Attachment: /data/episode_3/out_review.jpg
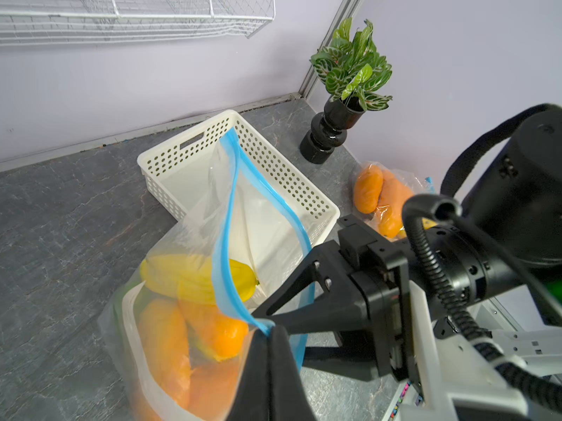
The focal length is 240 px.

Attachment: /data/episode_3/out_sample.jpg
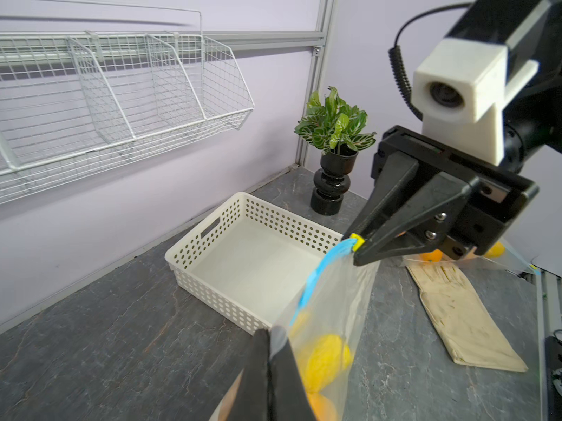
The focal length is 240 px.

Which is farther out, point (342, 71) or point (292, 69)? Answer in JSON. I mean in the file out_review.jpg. {"value": "point (292, 69)"}
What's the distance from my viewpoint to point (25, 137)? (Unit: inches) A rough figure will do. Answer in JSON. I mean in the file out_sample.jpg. {"value_in": 12}
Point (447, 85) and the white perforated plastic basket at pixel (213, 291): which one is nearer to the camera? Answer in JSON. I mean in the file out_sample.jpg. {"value": "point (447, 85)"}
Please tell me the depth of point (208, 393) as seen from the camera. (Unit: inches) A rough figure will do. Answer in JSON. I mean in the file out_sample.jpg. {"value_in": 14}
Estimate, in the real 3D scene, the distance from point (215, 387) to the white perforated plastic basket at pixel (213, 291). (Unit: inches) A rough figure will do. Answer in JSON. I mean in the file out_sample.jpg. {"value_in": 5}
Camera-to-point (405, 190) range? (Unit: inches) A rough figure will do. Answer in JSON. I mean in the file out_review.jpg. {"value_in": 26}
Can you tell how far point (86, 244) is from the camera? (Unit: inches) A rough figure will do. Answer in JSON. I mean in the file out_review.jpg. {"value_in": 15}
